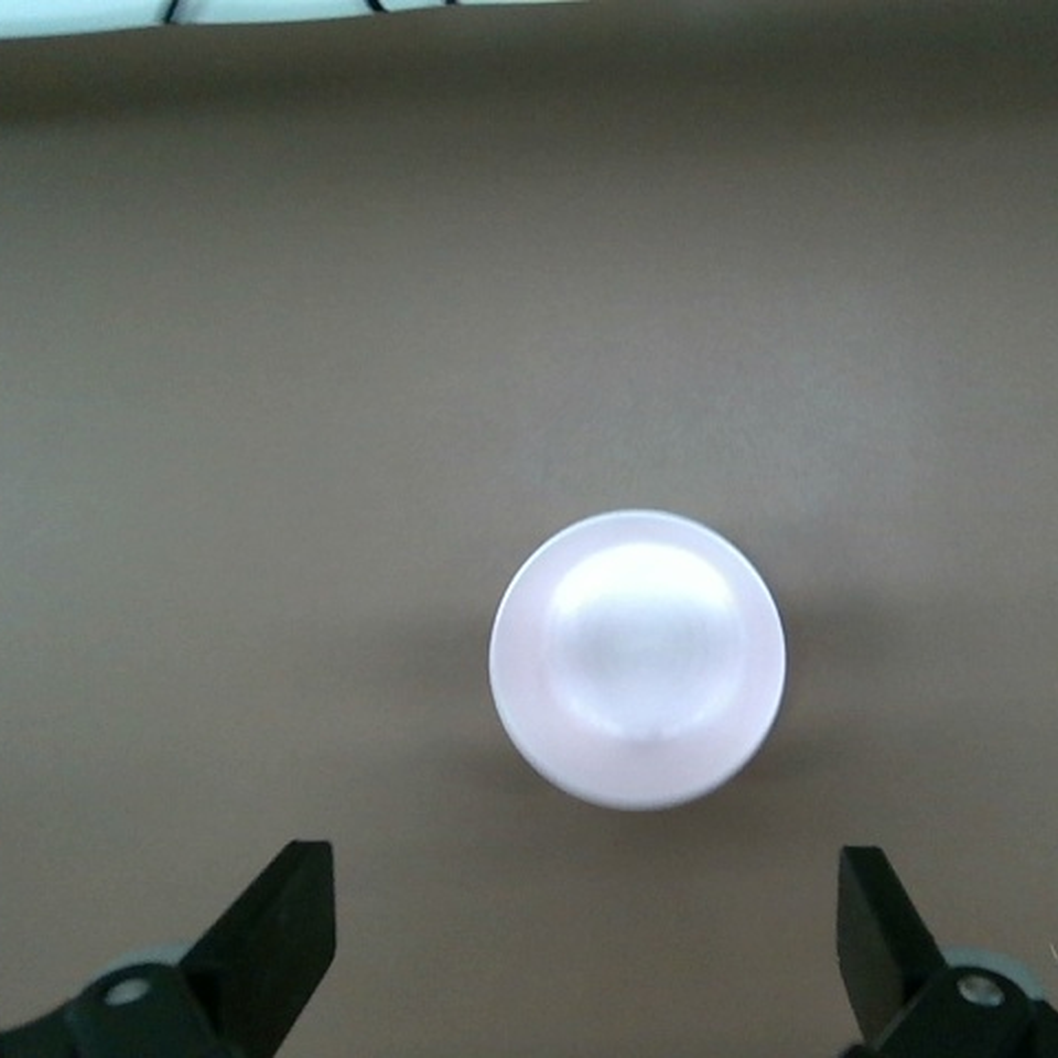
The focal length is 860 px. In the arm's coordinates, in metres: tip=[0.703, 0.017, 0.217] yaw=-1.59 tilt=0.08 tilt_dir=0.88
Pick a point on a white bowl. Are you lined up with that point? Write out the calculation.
White bowl: pixel (640, 638)
Going straight down, the gripper lands at: (654, 658)
Gap right in the image ≈ -0.006 m
Gap up in the image ≈ 0.009 m
Image right, in the arm's axes = (cos(yaw), sin(yaw)) = (cos(-1.59), sin(-1.59)) = (-0.019, -1.000)
Image up, in the arm's axes = (-sin(yaw), cos(yaw)) = (1.000, -0.019)
Move = gap right * image right + gap up * image up = -0.006 * (-0.019, -1.000) + 0.009 * (1.000, -0.019) = (0.009, 0.006) m
New position = tip + move = (0.703, 0.017) + (0.009, 0.006) = (0.712, 0.023) m
Distance to move = sqrt(0.009^2 + 0.006^2) = 0.011 m
Lined up (within 0.02 m)? 0.011 < 0.02, so yes
